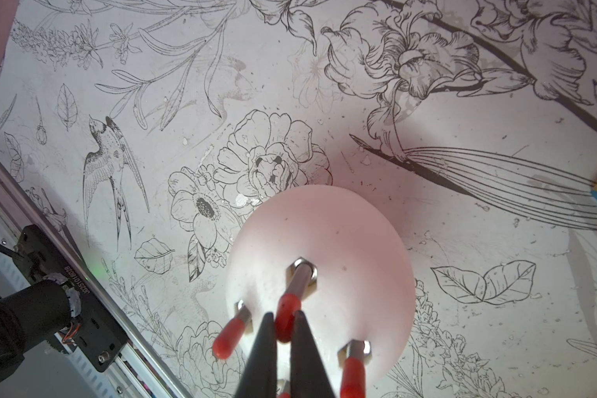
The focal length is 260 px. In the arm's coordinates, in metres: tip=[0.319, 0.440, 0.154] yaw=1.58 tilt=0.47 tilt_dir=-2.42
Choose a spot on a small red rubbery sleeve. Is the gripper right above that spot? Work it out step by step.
Small red rubbery sleeve: at (352, 378)
Where the gripper would land: (283, 328)
Gap right in the image ~ 0.024 m
Gap up in the image ~ -0.024 m
Image right, in the arm's axes = (cos(yaw), sin(yaw)) = (cos(1.58), sin(1.58)) = (-0.009, 1.000)
Image up, in the arm's axes = (-sin(yaw), cos(yaw)) = (-1.000, -0.009)
Move = gap right * image right + gap up * image up = 0.024 * (-0.009, 1.000) + (-0.024) * (-1.000, -0.009) = (0.024, 0.024) m
Goal = tip + move = (0.319, 0.440) + (0.024, 0.024) = (0.343, 0.464) m
Distance to move = sqrt(0.024**2 + 0.024**2) = 0.034 m
Lined up (within 0.02 m)? 0.034 >= 0.02, so no
